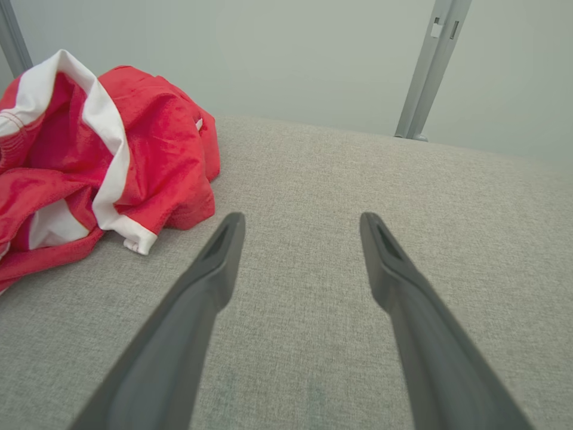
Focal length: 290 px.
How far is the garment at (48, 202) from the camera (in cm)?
19.3
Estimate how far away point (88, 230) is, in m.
0.207
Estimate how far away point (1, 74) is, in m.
0.715
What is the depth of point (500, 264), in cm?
23.5
